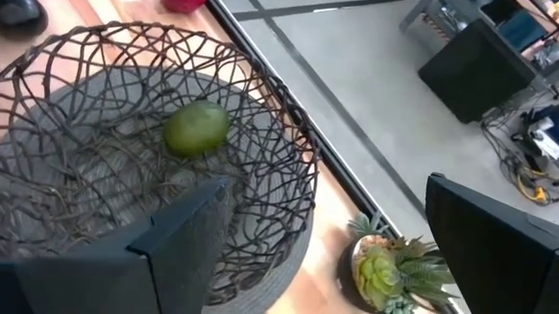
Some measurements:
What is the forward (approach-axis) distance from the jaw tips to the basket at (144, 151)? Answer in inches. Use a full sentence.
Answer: In the pointing direction, the distance still to close between the jaws and the basket at (144, 151) is 10.5 inches.
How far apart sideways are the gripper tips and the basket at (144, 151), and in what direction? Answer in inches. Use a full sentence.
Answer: The lateral move that lines the hand up with the basket at (144, 151) is 8.4 inches left.
